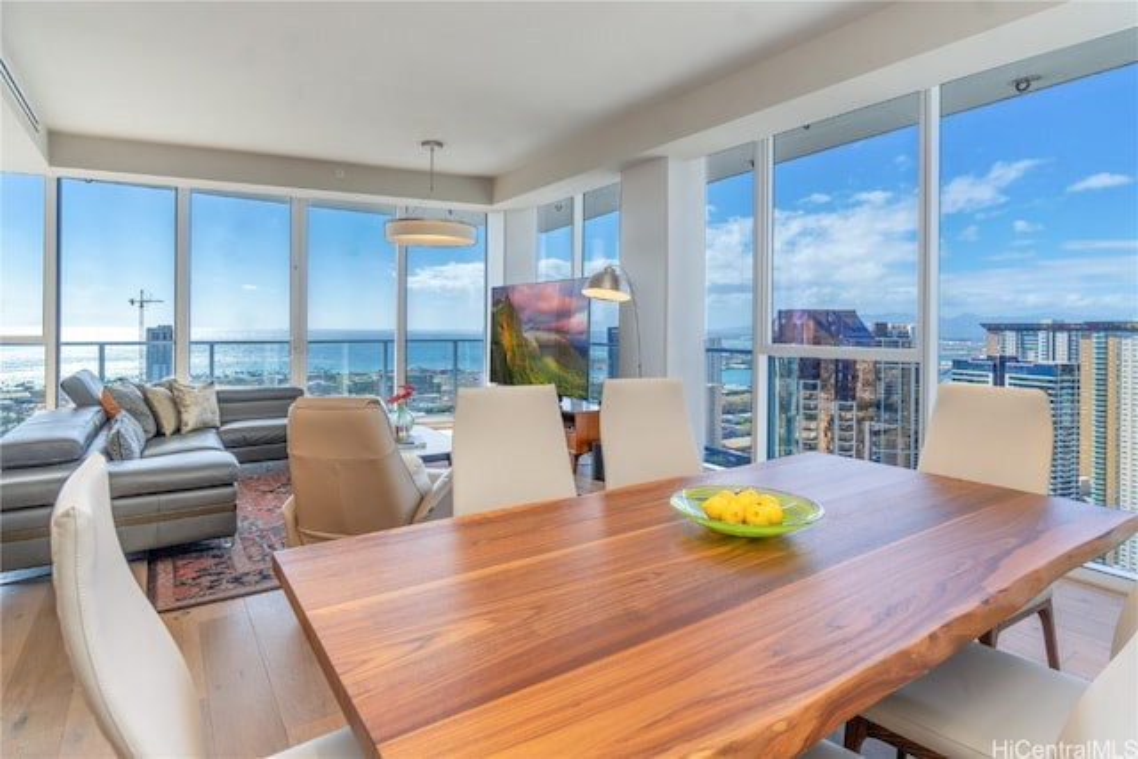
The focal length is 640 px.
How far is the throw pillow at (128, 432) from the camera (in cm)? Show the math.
Edges: (122, 409), (122, 460)
Physical size ≈ 28.0 cm
Size in the image = 460 - 409 = 51 px
Distance from the camera = focal length · physical size / size in the image = 640 · 28.0 / 51 = 351.4 cm
